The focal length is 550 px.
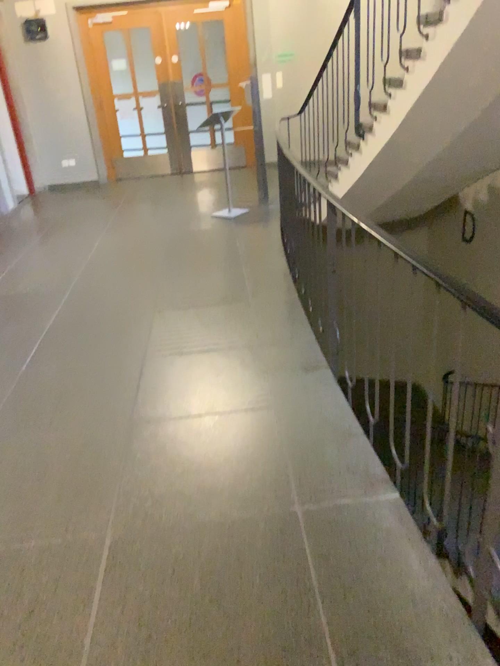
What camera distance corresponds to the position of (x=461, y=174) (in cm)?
453

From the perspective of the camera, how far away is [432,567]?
1.72 m

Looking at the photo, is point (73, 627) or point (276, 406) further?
point (276, 406)

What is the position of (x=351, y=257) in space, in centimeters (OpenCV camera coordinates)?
(42, -28, 227)

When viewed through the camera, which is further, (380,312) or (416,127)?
(416,127)

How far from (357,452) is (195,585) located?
854 mm

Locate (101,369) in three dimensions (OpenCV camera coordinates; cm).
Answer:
(-82, 24, 307)

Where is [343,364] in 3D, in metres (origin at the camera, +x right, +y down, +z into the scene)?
(0.43, 0.17, 2.49)

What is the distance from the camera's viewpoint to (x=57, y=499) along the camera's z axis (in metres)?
2.15

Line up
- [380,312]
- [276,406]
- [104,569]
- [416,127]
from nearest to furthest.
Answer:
[104,569] → [380,312] → [276,406] → [416,127]

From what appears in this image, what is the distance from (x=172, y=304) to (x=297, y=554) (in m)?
2.33

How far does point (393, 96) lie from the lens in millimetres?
3689

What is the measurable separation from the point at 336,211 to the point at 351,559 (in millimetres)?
1424

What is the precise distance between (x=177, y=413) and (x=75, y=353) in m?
0.97

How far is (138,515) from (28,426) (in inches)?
35.5

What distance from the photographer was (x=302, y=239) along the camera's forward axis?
12.0ft

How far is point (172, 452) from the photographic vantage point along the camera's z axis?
236 centimetres

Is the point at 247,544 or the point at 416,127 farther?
the point at 416,127

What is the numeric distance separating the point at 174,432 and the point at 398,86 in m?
2.66

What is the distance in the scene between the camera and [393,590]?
1.66m

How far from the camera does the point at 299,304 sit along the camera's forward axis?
371 cm

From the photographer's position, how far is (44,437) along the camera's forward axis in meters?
2.55

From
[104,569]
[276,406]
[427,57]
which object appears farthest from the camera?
[427,57]
